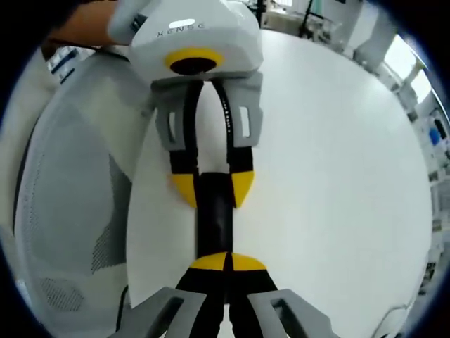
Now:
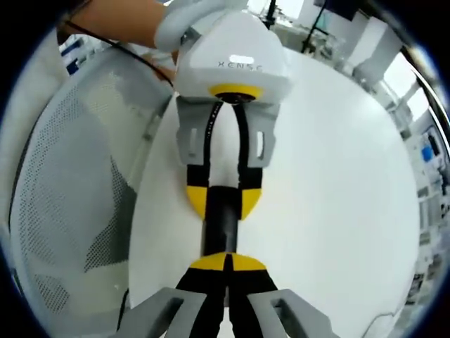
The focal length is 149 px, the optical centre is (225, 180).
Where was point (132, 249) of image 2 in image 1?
[128, 247]
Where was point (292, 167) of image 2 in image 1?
[288, 150]
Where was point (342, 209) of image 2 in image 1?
[349, 194]
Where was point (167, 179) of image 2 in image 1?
[157, 174]
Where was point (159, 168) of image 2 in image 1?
[150, 164]
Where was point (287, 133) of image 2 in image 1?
[282, 115]
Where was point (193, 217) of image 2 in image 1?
[184, 210]
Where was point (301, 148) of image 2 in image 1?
[299, 130]
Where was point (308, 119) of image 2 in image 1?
[304, 100]
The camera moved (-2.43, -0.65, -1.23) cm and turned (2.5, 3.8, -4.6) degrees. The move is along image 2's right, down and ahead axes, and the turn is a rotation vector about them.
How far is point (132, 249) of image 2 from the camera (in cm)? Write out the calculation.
In image 1: (128, 247)
Lens distortion: too large to triangulate
Depth ≈ 15.6 cm
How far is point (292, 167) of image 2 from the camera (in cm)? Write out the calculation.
In image 1: (288, 150)
Lens distortion: too large to triangulate
Depth ≈ 21.9 cm
